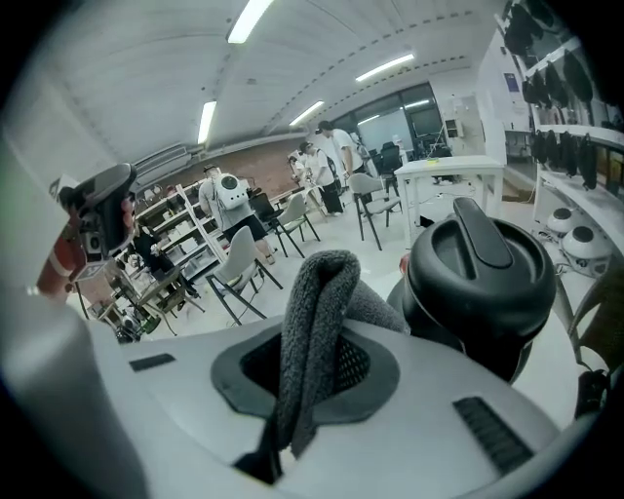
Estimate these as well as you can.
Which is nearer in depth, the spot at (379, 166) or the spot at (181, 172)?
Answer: The spot at (181, 172).
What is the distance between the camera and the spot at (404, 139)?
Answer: 3.36 m.
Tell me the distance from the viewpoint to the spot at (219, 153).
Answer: 3.19 m.
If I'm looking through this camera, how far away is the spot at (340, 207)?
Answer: 2.99 m.
